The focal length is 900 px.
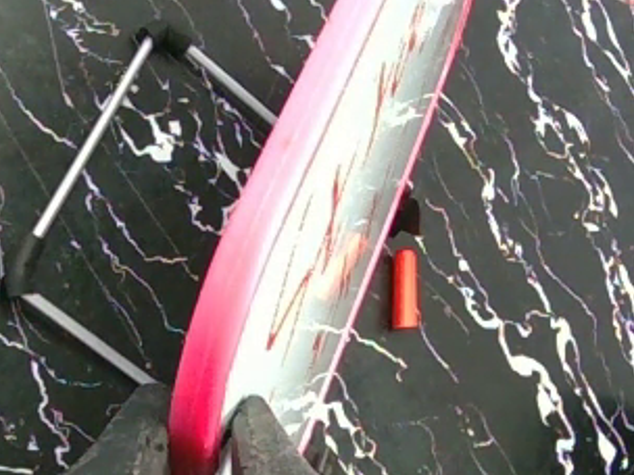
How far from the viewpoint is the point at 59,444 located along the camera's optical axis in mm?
335

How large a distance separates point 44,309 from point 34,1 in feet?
0.438

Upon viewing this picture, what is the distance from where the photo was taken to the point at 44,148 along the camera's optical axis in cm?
36.3

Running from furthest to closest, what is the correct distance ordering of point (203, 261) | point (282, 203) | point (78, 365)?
point (203, 261) → point (78, 365) → point (282, 203)

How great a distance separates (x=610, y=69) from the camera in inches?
26.72

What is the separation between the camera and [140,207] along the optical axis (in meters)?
0.387

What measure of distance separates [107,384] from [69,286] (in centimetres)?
4.2

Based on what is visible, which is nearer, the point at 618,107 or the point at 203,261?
the point at 203,261

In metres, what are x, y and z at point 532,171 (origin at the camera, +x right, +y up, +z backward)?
(0.132, 0.040, -0.585)

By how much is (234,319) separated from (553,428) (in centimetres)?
46.0

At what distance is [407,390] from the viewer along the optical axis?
0.466 metres

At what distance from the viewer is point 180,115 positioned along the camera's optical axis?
41.4cm

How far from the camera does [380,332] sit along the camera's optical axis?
46.4 cm

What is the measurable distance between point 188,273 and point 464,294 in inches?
7.17

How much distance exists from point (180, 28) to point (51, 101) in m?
0.083

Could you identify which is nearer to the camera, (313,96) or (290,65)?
(313,96)

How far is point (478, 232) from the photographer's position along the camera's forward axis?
0.535 m

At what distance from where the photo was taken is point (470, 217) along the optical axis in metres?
0.534

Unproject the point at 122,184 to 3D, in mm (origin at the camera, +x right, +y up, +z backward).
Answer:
(-85, 23, -384)

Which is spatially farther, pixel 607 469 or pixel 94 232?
pixel 607 469

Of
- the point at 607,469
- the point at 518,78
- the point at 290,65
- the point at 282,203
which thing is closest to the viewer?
the point at 282,203

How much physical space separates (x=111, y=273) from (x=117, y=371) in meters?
0.041

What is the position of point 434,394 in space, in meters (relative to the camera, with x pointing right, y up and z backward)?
(0.060, -0.083, -0.478)
